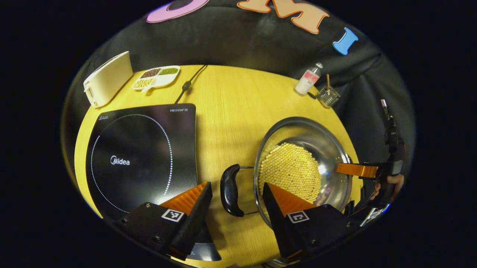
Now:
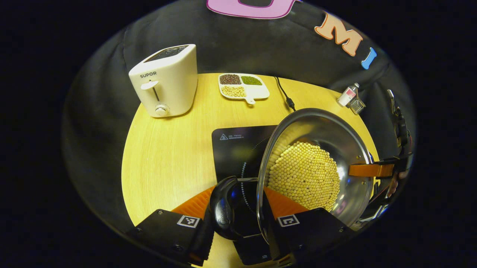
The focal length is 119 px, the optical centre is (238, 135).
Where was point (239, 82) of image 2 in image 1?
[155, 74]
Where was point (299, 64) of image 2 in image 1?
[232, 46]
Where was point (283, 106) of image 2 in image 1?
[181, 91]
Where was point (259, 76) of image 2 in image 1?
[184, 66]
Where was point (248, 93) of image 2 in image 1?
[153, 83]
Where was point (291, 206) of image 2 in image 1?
on the gripper
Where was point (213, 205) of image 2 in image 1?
on the gripper
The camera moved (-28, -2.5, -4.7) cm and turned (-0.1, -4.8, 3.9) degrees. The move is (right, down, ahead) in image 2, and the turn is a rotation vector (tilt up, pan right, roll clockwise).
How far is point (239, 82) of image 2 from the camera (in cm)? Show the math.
Same point in image 1: (155, 74)
Lens distortion: too large to triangulate
Estimated depth ≈ 35.3 cm
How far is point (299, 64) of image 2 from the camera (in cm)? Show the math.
Same point in image 1: (232, 46)
Lens distortion: too large to triangulate
Estimated depth ≈ 36.6 cm
